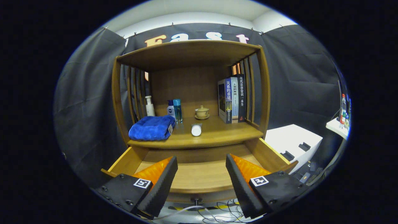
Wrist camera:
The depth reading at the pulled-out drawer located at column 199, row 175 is 0.31 m.
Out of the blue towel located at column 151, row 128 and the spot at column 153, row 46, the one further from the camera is the blue towel located at column 151, row 128.
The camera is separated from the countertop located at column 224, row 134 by 0.38 m.
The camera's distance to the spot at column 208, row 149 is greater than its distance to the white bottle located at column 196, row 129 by 0.09 m.
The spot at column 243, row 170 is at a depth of 0.09 m.
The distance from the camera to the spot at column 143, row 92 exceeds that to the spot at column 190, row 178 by 0.22 m.
